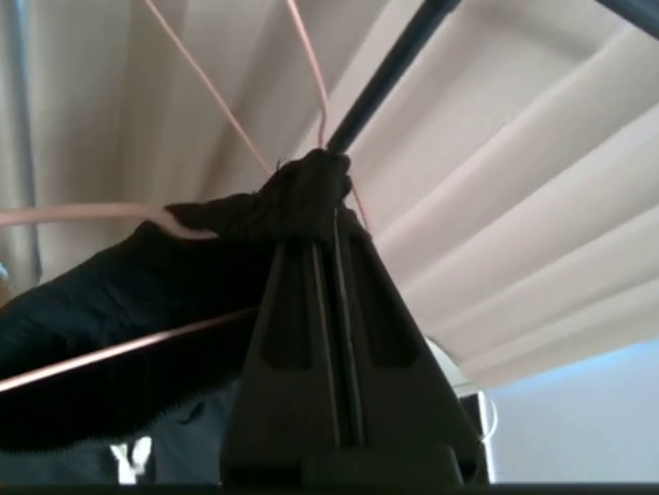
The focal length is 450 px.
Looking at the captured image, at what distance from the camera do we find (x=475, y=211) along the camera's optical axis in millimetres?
772

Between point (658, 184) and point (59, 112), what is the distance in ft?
2.937

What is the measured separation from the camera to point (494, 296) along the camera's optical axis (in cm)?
101.6

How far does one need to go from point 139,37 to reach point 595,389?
1356mm

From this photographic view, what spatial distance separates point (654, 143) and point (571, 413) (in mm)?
921

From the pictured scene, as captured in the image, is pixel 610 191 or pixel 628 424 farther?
pixel 628 424

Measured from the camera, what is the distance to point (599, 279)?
92.5 cm

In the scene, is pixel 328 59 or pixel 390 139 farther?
pixel 390 139

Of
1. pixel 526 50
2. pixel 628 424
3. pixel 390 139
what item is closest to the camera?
pixel 526 50

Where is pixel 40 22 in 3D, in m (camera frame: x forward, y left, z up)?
(0.495, 0.349, 0.272)

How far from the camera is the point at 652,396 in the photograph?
1120 mm

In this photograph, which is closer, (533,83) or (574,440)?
(533,83)

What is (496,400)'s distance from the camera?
4.958ft

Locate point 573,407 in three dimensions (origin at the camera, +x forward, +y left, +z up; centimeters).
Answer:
(127.8, -67.4, -44.7)

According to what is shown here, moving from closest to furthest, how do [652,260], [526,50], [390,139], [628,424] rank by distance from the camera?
1. [526,50]
2. [390,139]
3. [652,260]
4. [628,424]

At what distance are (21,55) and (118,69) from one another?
121 millimetres

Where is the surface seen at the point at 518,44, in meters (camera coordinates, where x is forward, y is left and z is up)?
(0.518, -0.213, 0.230)

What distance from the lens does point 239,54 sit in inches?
21.34

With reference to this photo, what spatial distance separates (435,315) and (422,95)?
0.663m

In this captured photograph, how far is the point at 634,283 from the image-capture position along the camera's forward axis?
92.4 centimetres

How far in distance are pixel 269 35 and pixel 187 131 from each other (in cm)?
22.5

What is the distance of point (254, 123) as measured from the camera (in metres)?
0.632

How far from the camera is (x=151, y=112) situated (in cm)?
63.3
